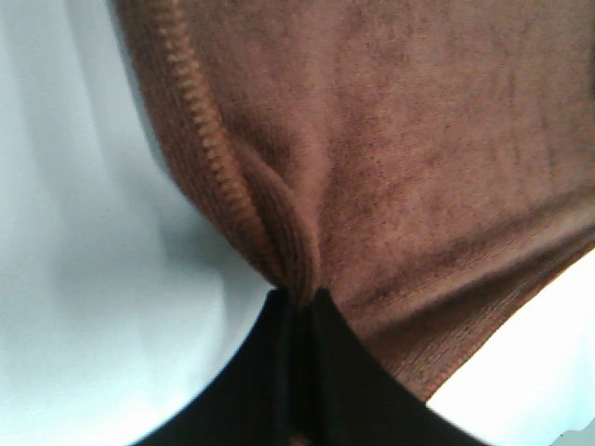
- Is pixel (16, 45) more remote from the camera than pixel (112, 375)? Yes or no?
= No
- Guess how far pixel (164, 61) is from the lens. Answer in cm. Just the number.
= 11.4
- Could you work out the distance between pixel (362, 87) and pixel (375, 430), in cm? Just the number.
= 12.5
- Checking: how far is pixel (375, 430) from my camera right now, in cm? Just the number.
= 6.2
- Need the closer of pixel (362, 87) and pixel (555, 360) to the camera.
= pixel (362, 87)
